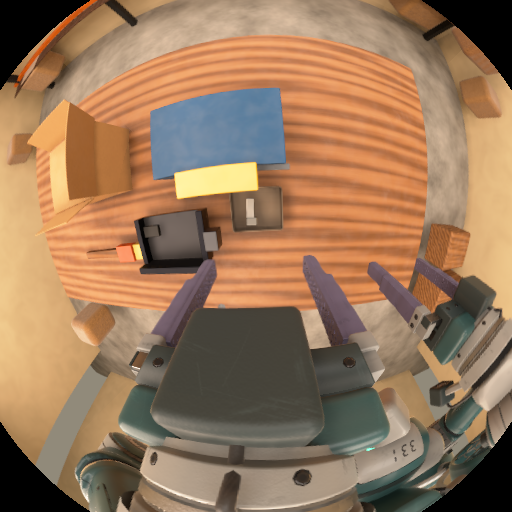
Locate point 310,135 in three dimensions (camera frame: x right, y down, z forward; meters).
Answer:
(0.152, -0.335, 0.420)

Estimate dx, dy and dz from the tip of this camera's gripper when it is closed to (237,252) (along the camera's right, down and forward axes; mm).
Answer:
(-60, -20, 394)

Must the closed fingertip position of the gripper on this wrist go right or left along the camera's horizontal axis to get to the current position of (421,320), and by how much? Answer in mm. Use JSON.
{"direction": "right", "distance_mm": 132}

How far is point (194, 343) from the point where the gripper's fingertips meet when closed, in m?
0.133

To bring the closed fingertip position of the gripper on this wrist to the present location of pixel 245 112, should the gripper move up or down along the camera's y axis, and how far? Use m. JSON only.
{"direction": "up", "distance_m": 0.304}

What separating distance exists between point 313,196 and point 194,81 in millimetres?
517

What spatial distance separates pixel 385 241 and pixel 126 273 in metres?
0.985

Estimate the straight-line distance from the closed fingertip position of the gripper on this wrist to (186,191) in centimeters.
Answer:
28.5

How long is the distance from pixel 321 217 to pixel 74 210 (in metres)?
0.688

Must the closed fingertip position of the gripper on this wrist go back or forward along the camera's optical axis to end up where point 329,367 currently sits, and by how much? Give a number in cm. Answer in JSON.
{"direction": "back", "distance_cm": 11.9}

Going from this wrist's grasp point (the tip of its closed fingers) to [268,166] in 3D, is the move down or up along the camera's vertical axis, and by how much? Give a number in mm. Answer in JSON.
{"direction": "up", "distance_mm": 199}

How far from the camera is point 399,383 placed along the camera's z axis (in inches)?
82.98

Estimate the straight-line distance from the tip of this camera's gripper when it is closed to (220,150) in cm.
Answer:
28.8

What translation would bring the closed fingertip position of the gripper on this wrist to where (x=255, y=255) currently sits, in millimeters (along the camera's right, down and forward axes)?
(-4, -11, 396)

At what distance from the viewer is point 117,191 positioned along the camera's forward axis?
413 mm

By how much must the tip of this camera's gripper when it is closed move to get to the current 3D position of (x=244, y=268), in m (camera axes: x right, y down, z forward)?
(-0.039, 0.031, 0.415)

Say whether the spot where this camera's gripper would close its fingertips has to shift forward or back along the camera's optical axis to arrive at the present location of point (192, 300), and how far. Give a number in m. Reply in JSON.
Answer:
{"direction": "back", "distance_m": 0.059}

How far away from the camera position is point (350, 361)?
4.9 cm

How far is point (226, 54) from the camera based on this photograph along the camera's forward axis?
1.020 feet

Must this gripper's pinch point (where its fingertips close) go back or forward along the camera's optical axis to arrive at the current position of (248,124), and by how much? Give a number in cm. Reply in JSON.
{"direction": "forward", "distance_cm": 13.9}
